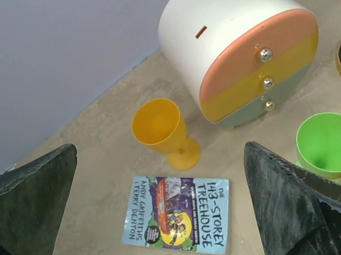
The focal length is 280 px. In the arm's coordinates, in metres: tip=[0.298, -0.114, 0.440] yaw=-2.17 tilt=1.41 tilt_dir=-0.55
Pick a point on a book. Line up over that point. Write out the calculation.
Book: pixel (178, 214)
Where the gripper would land: (244, 240)
Gap right in the picture ≈ -0.113 m
Gap up in the picture ≈ 0.048 m
Picture right, in the arm's axes = (cos(yaw), sin(yaw)) = (cos(-2.17), sin(-2.17)) = (-0.564, -0.826)
Picture up, in the arm's axes = (-sin(yaw), cos(yaw)) = (0.826, -0.564)
Move = gap right * picture right + gap up * picture up = -0.113 * (-0.564, -0.826) + 0.048 * (0.826, -0.564) = (0.103, 0.066) m
Goal = tip + move = (0.298, -0.114) + (0.103, 0.066) = (0.401, -0.048) m
Length of the move = sqrt(0.103^2 + 0.066^2) = 0.122 m
Lined up already (within 0.02 m)? 0.122 >= 0.02, so no
